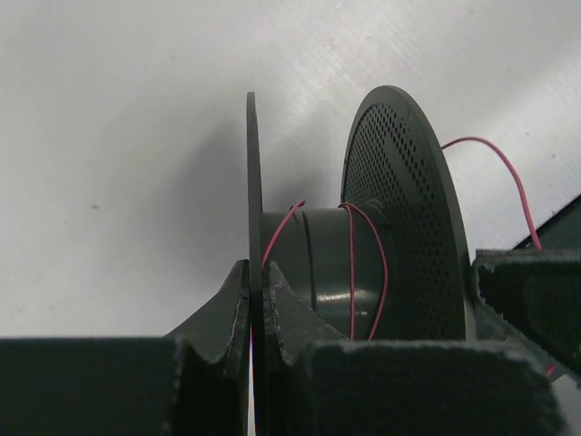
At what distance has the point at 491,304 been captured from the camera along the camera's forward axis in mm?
106

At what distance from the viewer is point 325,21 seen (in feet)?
0.94

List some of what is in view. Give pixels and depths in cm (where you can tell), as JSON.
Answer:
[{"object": "perforated flange", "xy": [402, 199], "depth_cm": 15.9}, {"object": "strand", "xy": [521, 190]}, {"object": "thin pinkish-red cable", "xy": [351, 264]}]

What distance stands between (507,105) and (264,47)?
190 mm

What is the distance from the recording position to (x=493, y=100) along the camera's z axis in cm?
30.9

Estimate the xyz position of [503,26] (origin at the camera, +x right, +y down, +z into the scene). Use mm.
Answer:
(155, -139, 295)

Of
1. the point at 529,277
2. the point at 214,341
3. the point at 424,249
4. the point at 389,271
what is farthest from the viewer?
the point at 389,271

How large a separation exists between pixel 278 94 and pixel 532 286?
236 mm

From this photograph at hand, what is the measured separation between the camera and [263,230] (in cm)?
17.7

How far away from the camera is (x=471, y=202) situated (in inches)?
12.97

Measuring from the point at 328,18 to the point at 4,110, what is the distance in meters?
0.25

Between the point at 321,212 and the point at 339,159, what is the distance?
0.423 ft

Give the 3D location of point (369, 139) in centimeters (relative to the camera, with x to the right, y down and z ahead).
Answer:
(3.9, -3.8, 19.6)

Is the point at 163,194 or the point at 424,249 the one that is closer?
the point at 424,249

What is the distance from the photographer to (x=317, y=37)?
28.9 centimetres

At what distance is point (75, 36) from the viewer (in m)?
0.28

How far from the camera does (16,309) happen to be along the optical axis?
1.088 feet

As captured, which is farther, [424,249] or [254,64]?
[254,64]
